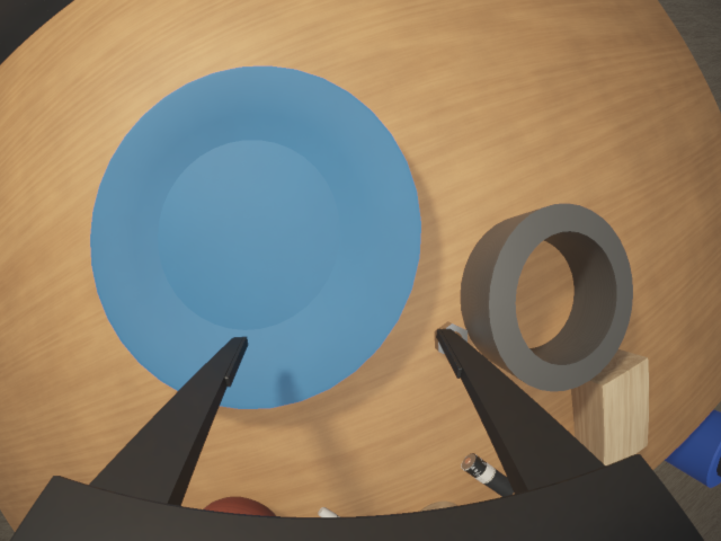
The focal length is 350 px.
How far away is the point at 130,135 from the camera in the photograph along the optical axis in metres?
0.190

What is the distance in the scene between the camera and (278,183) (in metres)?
0.213

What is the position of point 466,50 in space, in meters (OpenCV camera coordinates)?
(0.083, -0.164, 0.223)

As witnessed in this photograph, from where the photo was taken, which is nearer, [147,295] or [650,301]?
[147,295]

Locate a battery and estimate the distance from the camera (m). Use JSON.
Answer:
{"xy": [487, 475], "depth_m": 0.210}

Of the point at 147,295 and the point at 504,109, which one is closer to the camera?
the point at 147,295

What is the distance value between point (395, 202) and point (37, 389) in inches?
13.26

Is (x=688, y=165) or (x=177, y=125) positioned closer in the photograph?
(x=177, y=125)

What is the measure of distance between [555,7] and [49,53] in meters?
0.490

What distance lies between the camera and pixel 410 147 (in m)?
0.221

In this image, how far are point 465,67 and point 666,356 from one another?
301 millimetres

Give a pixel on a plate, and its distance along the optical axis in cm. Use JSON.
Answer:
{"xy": [256, 233], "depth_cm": 21.3}

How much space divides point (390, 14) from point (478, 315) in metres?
0.225

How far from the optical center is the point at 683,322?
233 millimetres

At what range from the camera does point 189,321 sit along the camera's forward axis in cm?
20.9

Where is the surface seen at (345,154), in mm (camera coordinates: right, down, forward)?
(-9, -70, 208)

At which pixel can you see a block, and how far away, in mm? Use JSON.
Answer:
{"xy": [614, 408], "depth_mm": 185}

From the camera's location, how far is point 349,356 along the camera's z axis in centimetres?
19.9

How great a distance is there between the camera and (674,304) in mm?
233

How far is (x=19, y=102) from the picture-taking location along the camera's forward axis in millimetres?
205
